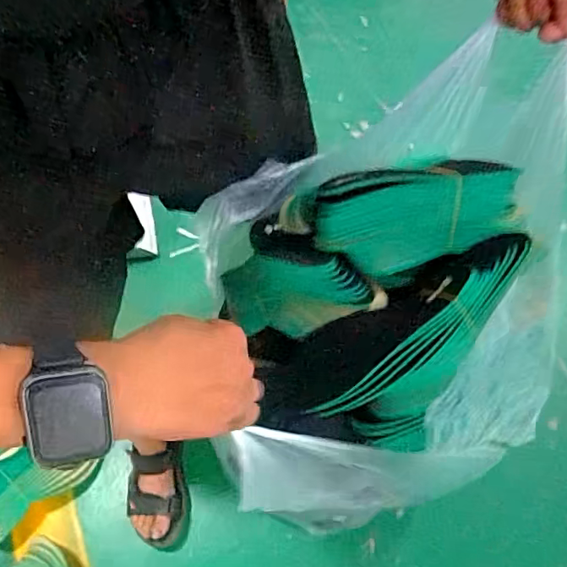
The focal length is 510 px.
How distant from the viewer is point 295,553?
34.09 inches

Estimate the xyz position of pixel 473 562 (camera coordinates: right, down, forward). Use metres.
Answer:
(0.385, 0.563, 0.942)

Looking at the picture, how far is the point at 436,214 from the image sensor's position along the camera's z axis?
0.625 m

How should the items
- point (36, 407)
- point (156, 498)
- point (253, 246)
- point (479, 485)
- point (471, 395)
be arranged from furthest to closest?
point (479, 485), point (156, 498), point (253, 246), point (471, 395), point (36, 407)

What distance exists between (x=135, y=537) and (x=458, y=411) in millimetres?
698

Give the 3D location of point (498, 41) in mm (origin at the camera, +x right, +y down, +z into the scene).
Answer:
(200, -217, 523)

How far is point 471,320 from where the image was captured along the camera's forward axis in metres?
0.563

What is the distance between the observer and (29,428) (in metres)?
0.226

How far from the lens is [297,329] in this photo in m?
0.632

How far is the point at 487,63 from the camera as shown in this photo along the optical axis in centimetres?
55.5

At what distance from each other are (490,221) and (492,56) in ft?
0.598

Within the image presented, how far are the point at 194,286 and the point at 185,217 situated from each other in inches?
7.25

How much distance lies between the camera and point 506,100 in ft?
1.912

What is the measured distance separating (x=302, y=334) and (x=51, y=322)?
0.954 feet

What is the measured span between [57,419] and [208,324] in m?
0.108

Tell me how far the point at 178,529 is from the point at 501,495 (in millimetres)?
688

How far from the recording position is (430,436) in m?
0.522

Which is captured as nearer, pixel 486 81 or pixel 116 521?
pixel 486 81

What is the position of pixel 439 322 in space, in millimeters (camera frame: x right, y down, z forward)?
(171, 47, 558)

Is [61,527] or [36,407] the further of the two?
[61,527]

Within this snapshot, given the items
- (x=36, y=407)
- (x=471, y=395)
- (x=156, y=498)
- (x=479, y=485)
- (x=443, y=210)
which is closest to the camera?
(x=36, y=407)

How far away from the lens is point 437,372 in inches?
21.56

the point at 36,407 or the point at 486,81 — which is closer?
the point at 36,407
